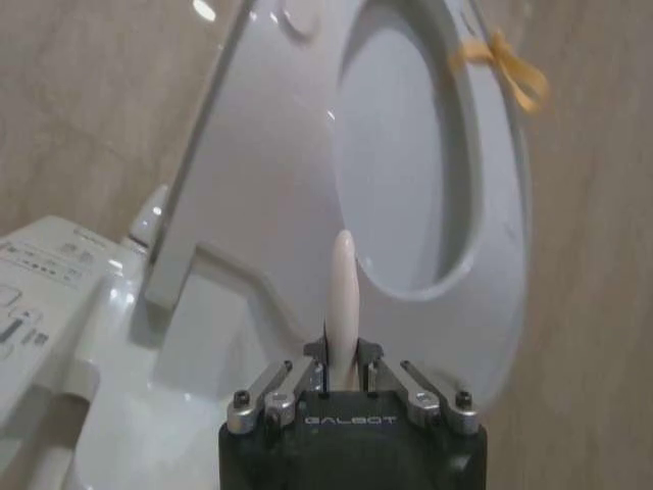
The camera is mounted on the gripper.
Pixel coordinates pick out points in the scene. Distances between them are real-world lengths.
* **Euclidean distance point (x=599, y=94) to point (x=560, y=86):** 10 cm.
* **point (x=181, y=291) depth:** 26 cm.
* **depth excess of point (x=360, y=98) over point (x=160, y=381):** 13 cm.
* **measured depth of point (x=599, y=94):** 71 cm.
